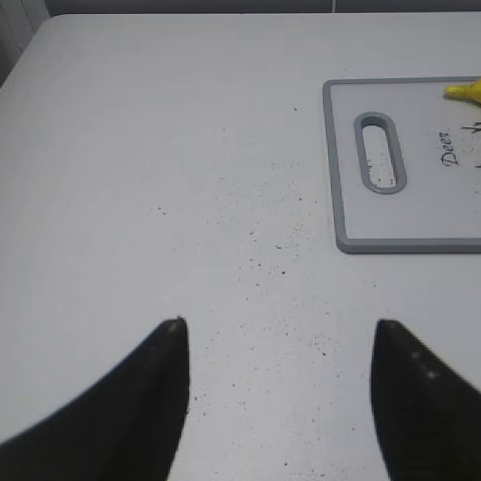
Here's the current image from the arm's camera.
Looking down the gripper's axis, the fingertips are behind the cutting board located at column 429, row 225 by 28.2 centimeters.
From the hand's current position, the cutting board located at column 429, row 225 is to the right.
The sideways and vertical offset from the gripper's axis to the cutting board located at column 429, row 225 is 12.7 centimeters to the right and 7.1 centimeters down.
